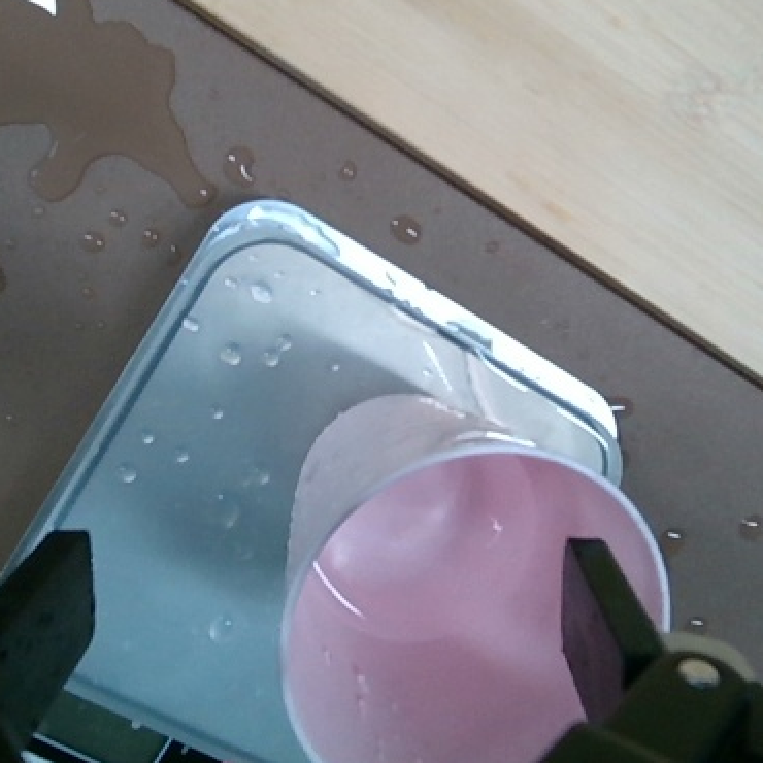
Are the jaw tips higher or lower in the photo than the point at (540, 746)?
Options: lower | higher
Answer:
higher
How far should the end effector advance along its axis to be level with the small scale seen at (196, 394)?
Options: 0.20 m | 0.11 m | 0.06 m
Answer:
0.06 m
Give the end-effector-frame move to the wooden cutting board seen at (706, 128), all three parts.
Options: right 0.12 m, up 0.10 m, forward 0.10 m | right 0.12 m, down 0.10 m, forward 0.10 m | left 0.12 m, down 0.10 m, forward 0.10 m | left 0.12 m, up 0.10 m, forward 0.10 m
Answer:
right 0.12 m, up 0.10 m, forward 0.10 m
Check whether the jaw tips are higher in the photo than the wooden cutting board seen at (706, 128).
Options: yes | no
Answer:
no
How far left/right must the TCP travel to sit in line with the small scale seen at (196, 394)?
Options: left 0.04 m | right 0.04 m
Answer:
left 0.04 m
